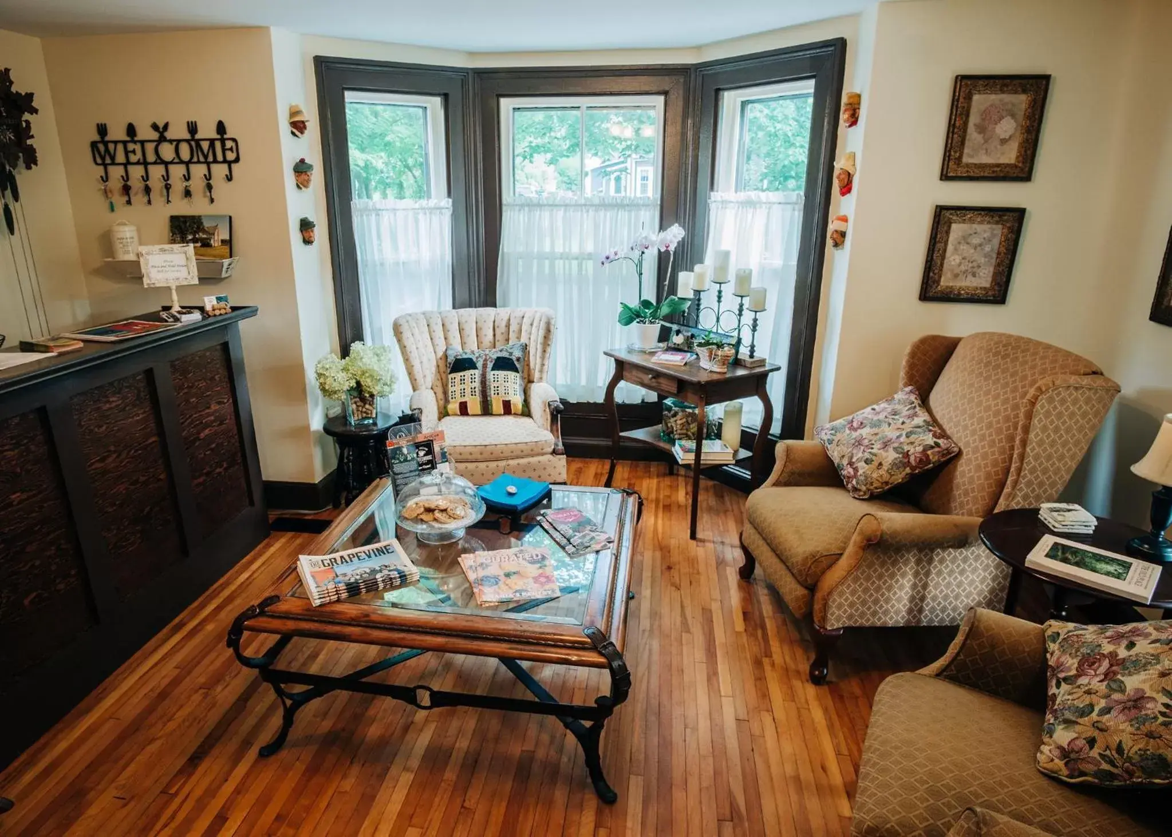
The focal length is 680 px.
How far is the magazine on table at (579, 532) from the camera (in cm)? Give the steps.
Edge pixels: (546, 509), (595, 552)
True size ≈ 21.4 cm
Size in the image = sqrt((595 - 546)^2 + (552 - 509)^2) = 65 px
Depth = focal length * true size / size in the image = 680 * 21.4 / 65 = 223.9 cm
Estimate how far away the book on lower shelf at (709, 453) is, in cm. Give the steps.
Edge pixels: (673, 453), (734, 452)
True size ≈ 29.6 cm
Size in the image = sqrt((734 - 673)^2 + (453 - 452)^2) = 61 px
Depth = focal length * true size / size in the image = 680 * 29.6 / 61 = 330.0 cm
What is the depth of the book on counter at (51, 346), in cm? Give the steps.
Edge pixels: (18, 345), (83, 345)
True size ≈ 21.0 cm
Size in the image = 83 - 18 = 65 px
Depth = focal length * true size / size in the image = 680 * 21.0 / 65 = 219.7 cm
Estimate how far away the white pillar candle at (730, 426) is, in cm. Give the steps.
Edge pixels: (736, 400), (732, 450)
True size ≈ 25.2 cm
Size in the image = sqrt((736 - 732)^2 + (450 - 400)^2) = 50 px
Depth = focal length * true size / size in the image = 680 * 25.2 / 50 = 342.7 cm
